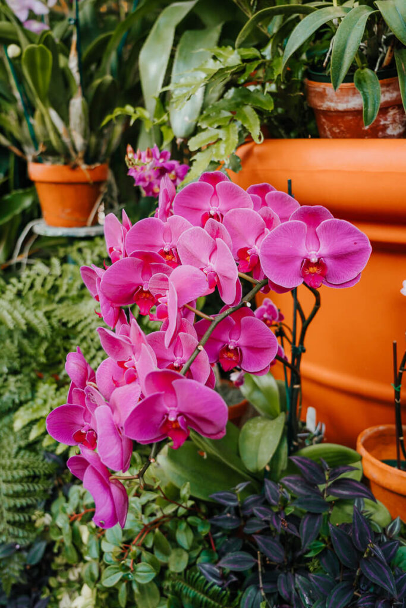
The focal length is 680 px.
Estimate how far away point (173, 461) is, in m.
0.825
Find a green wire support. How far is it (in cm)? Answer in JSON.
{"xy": [22, 101], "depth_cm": 123.2}
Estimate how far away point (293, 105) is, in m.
0.915
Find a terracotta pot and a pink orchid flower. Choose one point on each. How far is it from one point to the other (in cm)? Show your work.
Terracotta pot: at (68, 192), depth ~ 123.9 cm
Pink orchid flower: at (314, 250), depth ~ 64.2 cm
Offset across the image ~ 38.5 cm
Depth offset = 123.9 - 64.2 = 59.7 cm
Total distance = sqrt(offset across the image**2 + depth offset**2) = sqrt(38.5**2 + 59.7**2) = 71.0 cm
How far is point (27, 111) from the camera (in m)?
1.237
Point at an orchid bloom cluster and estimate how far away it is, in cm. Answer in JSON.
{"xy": [183, 342], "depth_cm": 61.4}
